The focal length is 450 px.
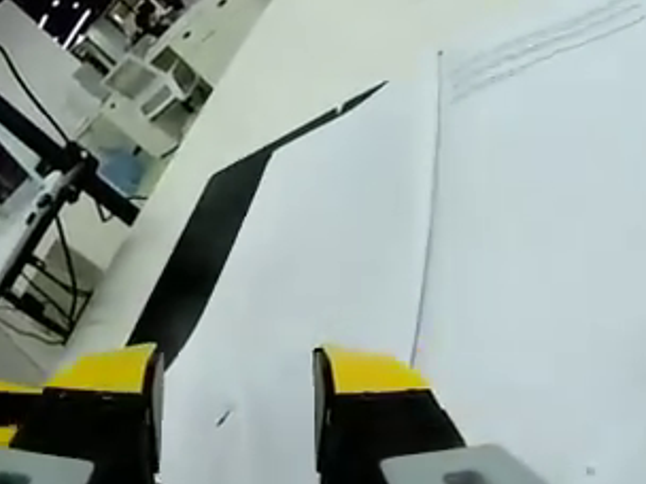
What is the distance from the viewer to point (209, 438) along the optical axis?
0.743 ft

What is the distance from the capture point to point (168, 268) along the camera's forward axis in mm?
414

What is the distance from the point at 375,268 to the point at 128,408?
167 millimetres

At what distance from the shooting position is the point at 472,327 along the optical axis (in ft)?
0.540

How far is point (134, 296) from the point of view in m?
0.427

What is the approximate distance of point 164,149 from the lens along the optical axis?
11.098ft

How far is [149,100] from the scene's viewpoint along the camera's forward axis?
3.050m

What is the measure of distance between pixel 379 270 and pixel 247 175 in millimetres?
235

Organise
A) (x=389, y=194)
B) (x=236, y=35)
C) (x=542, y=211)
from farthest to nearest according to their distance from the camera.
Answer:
(x=236, y=35) → (x=389, y=194) → (x=542, y=211)

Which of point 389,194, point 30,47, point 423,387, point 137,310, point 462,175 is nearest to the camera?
point 423,387

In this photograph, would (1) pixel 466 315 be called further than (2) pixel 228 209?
No

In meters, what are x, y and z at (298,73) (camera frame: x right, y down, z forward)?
(-0.025, -0.197, 0.500)

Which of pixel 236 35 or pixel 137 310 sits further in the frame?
pixel 236 35

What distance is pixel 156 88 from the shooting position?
9.694 feet

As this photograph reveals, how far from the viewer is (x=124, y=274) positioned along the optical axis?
49.0 centimetres

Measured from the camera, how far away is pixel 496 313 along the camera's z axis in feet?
0.527

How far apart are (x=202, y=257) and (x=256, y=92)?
0.946 feet

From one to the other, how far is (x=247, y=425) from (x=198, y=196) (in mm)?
315

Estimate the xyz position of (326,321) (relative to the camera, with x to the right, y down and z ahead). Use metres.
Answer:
(0.003, 0.041, 0.227)

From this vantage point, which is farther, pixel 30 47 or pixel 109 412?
pixel 30 47

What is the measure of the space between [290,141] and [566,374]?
0.326 metres

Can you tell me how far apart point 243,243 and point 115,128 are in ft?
12.604

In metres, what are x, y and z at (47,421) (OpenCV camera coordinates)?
(-0.043, 0.033, 0.061)
